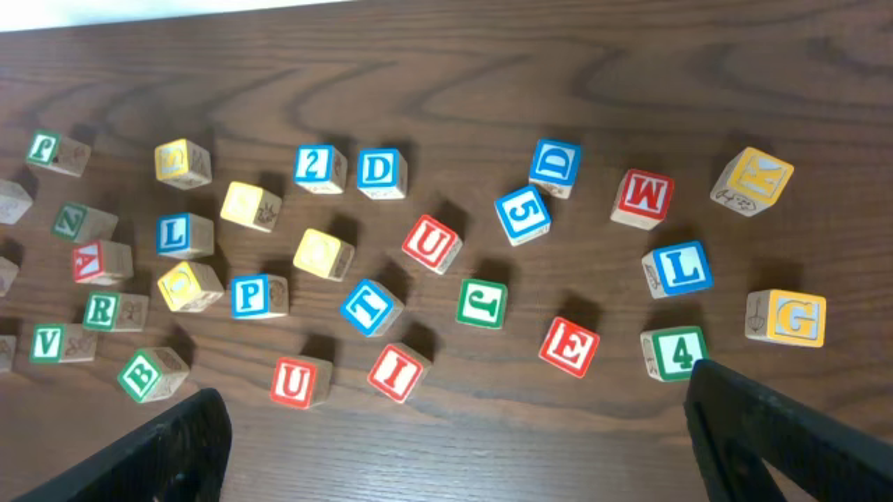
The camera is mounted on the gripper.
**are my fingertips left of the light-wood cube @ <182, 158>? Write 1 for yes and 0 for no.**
0

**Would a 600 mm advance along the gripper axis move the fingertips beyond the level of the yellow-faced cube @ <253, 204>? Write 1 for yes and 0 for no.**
1

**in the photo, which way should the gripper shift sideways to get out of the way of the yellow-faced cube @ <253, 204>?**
right

